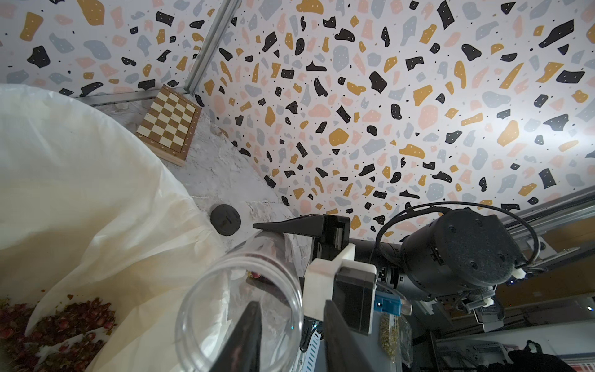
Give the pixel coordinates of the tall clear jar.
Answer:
(226, 290)

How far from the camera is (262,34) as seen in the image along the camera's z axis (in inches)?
24.89

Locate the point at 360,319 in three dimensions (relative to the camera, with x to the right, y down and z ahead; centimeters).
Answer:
(4.1, 7.1, 12.7)

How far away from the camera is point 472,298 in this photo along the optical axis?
0.583 ft

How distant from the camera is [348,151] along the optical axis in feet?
2.344

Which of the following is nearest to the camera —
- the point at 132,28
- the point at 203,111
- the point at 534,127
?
the point at 132,28

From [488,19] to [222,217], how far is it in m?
0.793

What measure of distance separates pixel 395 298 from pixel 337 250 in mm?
75

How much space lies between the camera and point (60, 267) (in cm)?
30.3

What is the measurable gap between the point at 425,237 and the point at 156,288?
0.996 feet

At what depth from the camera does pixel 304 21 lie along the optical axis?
1.932 feet

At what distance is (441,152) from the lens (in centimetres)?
63.5

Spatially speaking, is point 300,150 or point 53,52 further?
point 300,150

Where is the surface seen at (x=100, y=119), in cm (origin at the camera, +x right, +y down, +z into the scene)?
(-17.6, -6.4, 19.1)

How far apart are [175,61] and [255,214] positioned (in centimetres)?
50.6

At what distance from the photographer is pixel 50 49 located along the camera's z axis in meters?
0.396

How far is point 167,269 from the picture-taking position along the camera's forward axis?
237mm

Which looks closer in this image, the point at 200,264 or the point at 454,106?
the point at 200,264
